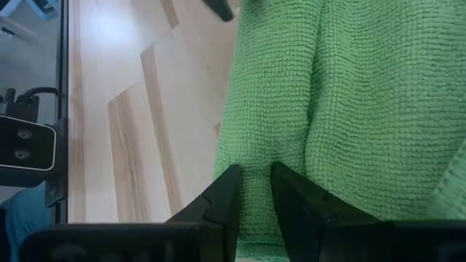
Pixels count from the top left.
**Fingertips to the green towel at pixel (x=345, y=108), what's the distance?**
Around 4.8 cm.

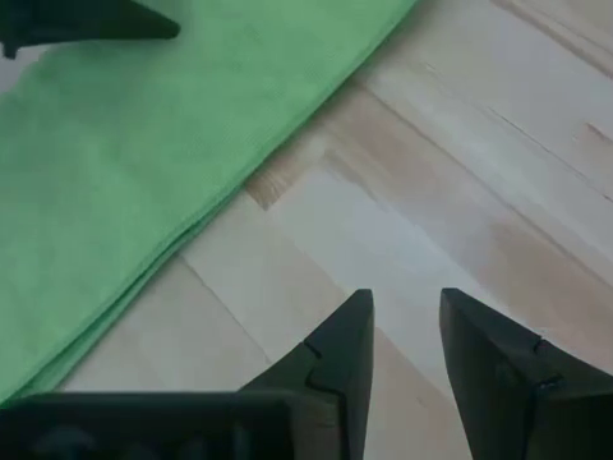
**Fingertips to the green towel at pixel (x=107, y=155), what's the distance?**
Around 20.3 cm.

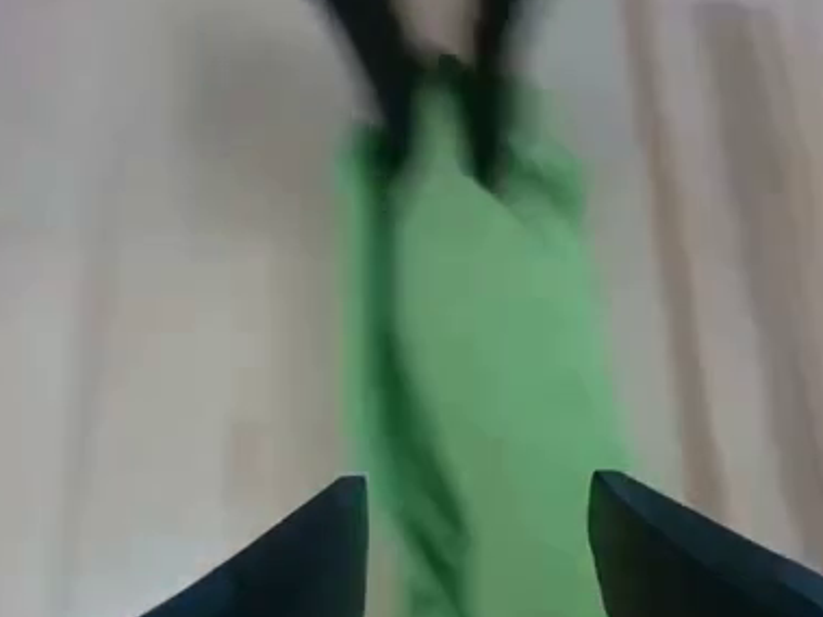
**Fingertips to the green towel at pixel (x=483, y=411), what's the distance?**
Around 8.7 cm.

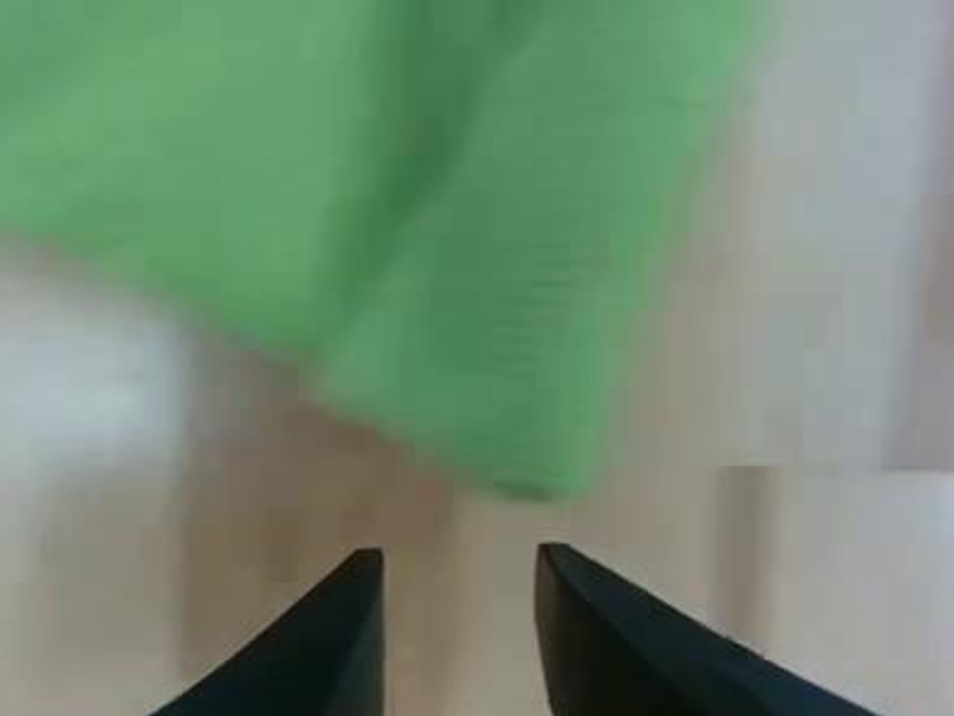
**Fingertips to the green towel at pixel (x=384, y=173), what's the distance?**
Around 6.3 cm.

